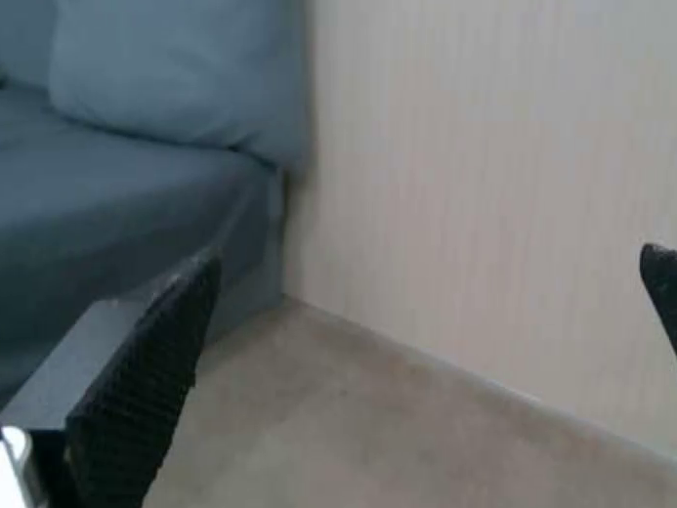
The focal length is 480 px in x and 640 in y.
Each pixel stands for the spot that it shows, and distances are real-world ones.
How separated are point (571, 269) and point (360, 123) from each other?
46.1 cm

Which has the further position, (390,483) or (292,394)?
(292,394)

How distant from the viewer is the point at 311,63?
101.7 cm

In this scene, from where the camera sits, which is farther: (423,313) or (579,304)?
(423,313)

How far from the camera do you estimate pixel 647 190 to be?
0.695 metres

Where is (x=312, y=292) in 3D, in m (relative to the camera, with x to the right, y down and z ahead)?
(-0.062, 0.071, 1.196)

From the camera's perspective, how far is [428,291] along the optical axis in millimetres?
990

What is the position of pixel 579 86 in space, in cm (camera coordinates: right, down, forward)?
(38.1, -19.9, 71.6)

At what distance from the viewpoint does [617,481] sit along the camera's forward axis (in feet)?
2.484

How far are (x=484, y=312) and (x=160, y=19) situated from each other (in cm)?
78.3

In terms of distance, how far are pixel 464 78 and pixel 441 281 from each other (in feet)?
1.015

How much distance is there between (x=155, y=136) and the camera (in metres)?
1.048

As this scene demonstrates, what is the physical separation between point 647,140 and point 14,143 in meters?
1.106

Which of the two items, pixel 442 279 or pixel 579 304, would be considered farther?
pixel 442 279

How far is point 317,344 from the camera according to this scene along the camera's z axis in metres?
1.072

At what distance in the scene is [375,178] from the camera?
99.6cm

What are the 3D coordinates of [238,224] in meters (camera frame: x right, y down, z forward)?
(-0.199, -0.046, 0.995)

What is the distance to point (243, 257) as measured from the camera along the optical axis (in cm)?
102.9

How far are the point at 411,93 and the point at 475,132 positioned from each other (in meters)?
0.136

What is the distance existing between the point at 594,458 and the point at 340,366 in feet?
1.644

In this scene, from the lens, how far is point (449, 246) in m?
0.933
